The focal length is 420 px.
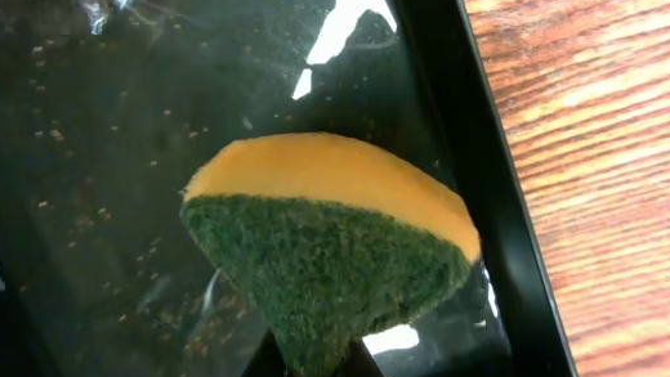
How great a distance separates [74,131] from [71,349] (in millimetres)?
87

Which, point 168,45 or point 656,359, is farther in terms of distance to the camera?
point 656,359

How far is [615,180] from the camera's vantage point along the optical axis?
13.9 cm

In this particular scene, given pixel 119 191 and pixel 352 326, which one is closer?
pixel 352 326

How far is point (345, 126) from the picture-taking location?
13.6cm

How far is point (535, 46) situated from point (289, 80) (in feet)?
0.251

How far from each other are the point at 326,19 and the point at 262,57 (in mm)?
23

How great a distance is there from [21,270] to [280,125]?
0.377 ft

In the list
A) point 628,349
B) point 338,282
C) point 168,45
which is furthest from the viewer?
point 628,349

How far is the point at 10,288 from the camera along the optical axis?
0.501 feet

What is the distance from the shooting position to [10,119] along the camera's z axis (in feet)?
0.454

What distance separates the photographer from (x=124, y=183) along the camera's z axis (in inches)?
5.64

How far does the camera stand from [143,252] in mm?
150

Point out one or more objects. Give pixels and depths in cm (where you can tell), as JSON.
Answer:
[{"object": "black tray", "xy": [56, 146], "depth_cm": 14.1}, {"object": "sponge", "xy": [327, 221]}]

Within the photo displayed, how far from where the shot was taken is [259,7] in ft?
0.419

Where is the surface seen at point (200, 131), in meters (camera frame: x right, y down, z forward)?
(-0.045, -0.019, 0.138)

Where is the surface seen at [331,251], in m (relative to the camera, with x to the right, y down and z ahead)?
(-0.001, 0.011, 0.077)

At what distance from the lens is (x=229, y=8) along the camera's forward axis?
0.420ft
